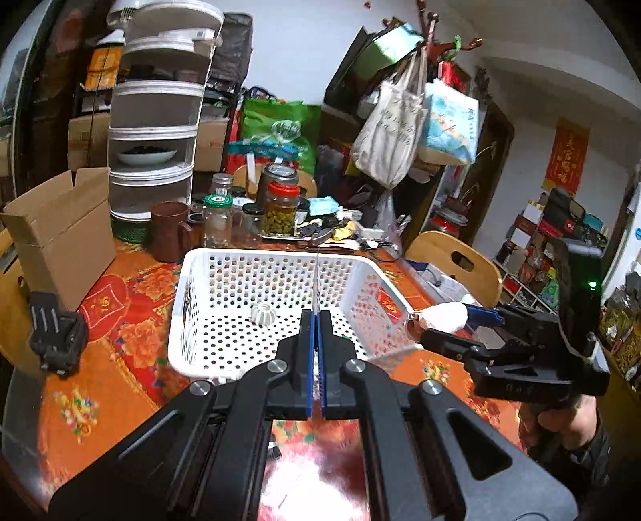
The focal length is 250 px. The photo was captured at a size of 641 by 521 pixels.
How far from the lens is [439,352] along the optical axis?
16.6 cm

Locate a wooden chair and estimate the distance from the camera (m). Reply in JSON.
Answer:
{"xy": [457, 265], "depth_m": 0.809}

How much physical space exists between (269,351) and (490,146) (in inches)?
112.53

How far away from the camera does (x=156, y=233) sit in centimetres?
43.8

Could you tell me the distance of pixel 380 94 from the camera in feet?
2.479

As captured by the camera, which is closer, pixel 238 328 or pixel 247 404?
pixel 247 404

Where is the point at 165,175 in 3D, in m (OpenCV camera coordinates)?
(-0.331, -0.172, 0.460)

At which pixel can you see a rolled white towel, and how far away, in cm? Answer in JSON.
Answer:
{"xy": [445, 317], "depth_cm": 19.4}

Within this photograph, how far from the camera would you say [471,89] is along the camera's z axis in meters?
1.579

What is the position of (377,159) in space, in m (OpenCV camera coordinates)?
(0.243, -0.360, 0.882)

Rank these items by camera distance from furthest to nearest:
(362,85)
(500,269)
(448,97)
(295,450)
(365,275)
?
(500,269) → (362,85) → (448,97) → (365,275) → (295,450)

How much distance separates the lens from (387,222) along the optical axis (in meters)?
1.009

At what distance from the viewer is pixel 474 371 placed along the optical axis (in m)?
0.124

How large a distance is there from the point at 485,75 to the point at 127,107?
2775 millimetres

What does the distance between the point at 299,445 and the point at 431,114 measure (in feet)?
3.259

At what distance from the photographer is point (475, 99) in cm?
164.0

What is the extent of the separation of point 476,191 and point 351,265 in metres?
2.251

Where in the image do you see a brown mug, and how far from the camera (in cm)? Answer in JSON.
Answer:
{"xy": [170, 231], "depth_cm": 44.2}

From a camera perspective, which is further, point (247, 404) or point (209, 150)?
point (209, 150)

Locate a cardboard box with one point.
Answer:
[60,233]

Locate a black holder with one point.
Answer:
(56, 341)

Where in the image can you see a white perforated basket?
(188, 305)

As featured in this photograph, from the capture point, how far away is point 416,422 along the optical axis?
0.061 meters
